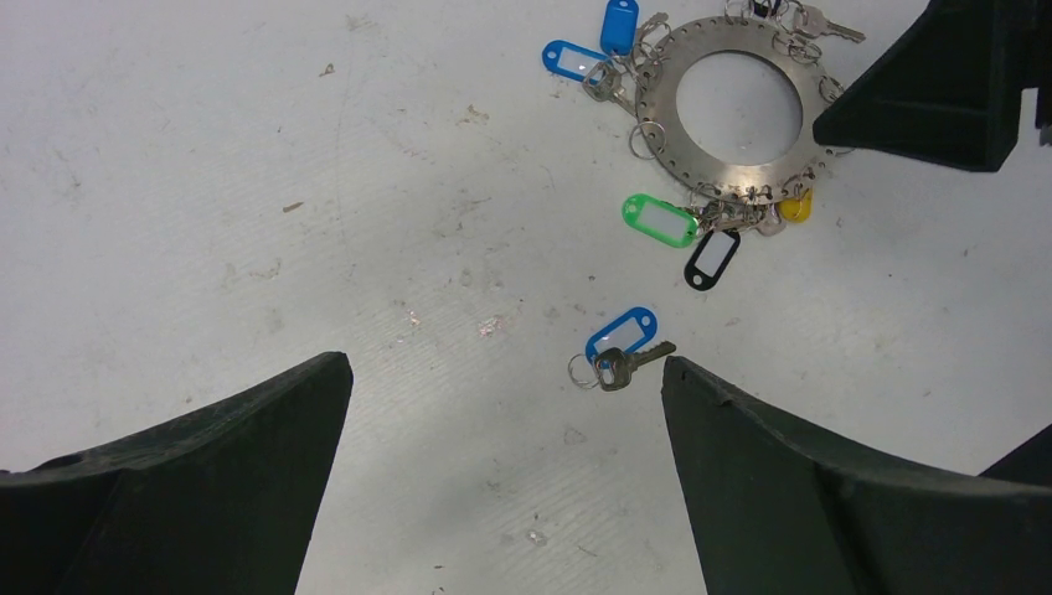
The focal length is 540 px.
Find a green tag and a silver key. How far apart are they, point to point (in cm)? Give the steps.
Green tag: pixel (651, 216), depth ≈ 33.8 cm
Silver key: pixel (623, 362), depth ≈ 31.8 cm
Gap in the image plane ≈ 9.2 cm
Depth gap = 33.8 − 31.8 = 2.0 cm
Total distance = √(gap in the image plane² + depth gap²) = √(9.2² + 2.0²) = 9.4 cm
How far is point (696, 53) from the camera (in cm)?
36.2
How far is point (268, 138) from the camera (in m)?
0.327
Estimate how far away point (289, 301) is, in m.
0.311
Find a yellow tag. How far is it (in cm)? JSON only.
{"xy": [794, 210], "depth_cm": 34.5}
